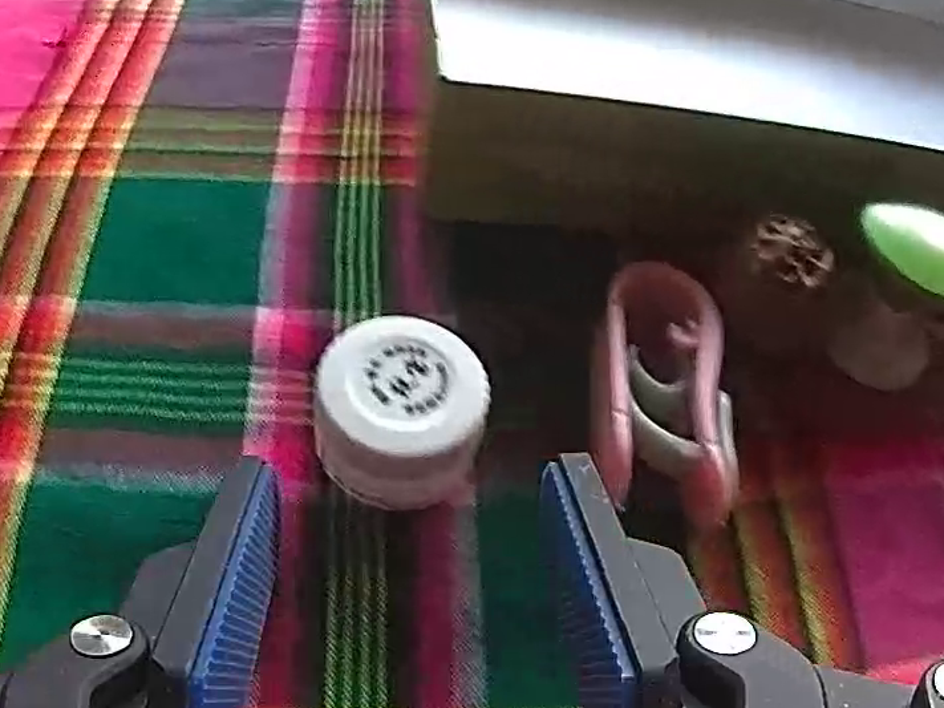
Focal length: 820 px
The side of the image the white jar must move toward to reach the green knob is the right.
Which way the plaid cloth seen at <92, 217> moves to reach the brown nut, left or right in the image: right.
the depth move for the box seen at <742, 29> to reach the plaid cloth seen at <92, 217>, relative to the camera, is closer
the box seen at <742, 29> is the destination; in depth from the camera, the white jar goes farther
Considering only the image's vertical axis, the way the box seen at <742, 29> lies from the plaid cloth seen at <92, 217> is up.
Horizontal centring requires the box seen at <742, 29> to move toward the left.
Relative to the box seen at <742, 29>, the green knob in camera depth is closer.
